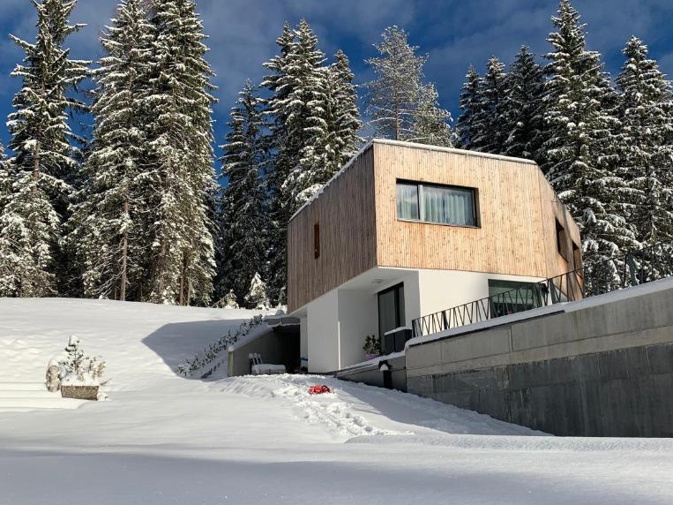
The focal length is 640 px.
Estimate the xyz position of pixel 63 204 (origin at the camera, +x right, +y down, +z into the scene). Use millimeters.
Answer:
(-17999, -3158, 42339)

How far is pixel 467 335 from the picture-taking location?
43.3 ft

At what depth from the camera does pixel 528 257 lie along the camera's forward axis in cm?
1841

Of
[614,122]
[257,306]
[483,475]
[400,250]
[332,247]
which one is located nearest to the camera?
[483,475]

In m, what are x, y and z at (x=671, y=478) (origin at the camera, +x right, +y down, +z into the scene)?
(2.05, 1.38, 3.83)

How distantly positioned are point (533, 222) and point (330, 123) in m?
22.6

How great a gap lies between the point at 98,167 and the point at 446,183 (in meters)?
26.9

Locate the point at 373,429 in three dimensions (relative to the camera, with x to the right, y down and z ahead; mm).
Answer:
(609, 2911, 10359)

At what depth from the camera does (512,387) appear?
11.8m

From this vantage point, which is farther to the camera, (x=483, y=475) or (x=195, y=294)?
(x=195, y=294)

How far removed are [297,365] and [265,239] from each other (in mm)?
18523

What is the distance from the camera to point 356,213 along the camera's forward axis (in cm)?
1816

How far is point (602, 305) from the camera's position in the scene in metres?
10.0

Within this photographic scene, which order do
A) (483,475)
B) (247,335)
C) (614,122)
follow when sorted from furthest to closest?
(614,122) → (247,335) → (483,475)

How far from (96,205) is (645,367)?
34583 millimetres

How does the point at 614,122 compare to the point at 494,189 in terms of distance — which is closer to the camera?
the point at 494,189

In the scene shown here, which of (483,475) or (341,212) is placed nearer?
(483,475)

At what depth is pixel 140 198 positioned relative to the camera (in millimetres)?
38748

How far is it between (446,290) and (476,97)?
27.5 m

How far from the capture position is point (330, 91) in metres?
40.1

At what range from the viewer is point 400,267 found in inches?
664

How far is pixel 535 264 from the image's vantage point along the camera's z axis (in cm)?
1846

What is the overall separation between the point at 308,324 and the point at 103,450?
15.3 m
